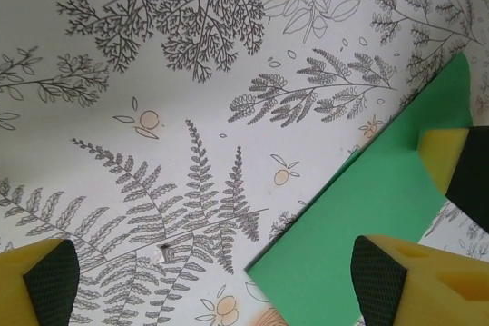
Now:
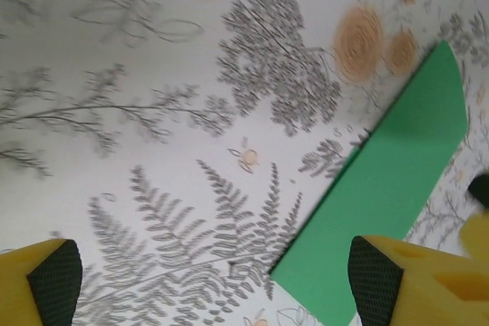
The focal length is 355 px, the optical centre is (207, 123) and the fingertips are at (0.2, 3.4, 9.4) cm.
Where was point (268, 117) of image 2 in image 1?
[162, 64]
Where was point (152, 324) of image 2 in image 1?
out of view
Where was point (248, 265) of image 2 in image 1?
[187, 244]
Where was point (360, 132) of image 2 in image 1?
[309, 55]
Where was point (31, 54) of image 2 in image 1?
out of view
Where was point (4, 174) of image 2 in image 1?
out of view
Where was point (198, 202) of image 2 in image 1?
[90, 188]
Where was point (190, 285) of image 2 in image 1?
[114, 282]
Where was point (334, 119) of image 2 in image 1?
[264, 46]
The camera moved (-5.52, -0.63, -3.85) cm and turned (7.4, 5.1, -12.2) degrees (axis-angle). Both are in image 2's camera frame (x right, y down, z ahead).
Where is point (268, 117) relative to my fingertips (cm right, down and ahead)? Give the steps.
Same point in image 1: (162, 64)
Lens distortion: small
Without the rotation = (162, 64) rotated by (-7.4, -5.1, 12.2) degrees = (139, 98)
Parallax in x = 139 - 268 = -129 px
Pixels from centre = 139 - 207 = -68 px
Depth = (focal length * move right - pixels from centre * move ahead) / parallax = (355 * (-5.52) - (-68) * (-3.85)) / (-129) = (-1959.6 - 261.8) / (-129) = -2221.4 / (-129) = 17.2 cm
Right of the camera = (x - centre x) * depth / focal length = (268 - 207) * 17.2 / 355 = 3.0 cm
Down from the camera = (y - centre y) * depth / focal length = (117 - 123) * 17.2 / 355 = -0.3 cm
From the fingertips = (right, down, depth) - fingertips = (3.0, -0.3, 17.2) - (0.2, 3.4, 9.4) = (2.8, -3.7, 7.8) cm
Would the fingertips close on that exact spot? no
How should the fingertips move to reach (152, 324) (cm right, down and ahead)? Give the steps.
Same point in image 1: out of view, so can't triangulate
Estimated depth ~ 15.7 cm
Right of the camera = (x - centre x) * depth / focal length = (152 - 207) * 15.7 / 355 = -2.4 cm
Down from the camera = (y - centre y) * depth / focal length = (324 - 123) * 15.7 / 355 = 8.9 cm
From the fingertips = (right, down, depth) - fingertips = (-2.4, 8.9, 15.7) - (0.2, 3.4, 9.4) = (-2.6, 5.5, 6.3) cm
Would the fingertips close on that exact spot? no
